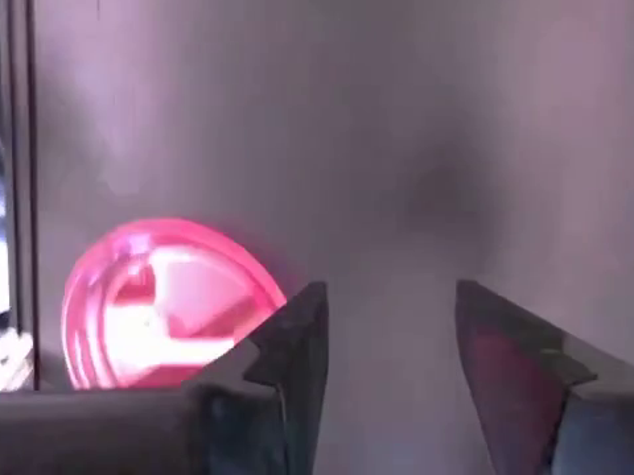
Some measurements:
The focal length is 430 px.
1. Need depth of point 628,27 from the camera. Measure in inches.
About 6.6 inches from the camera.
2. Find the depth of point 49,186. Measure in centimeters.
I'd estimate 28.1 centimeters.
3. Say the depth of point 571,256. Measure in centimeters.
The depth is 19.1 centimeters.
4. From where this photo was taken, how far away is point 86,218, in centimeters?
About 27.6 centimeters from the camera.
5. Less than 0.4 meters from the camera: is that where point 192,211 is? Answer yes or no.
Yes.
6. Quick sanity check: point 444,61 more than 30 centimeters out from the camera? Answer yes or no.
No.
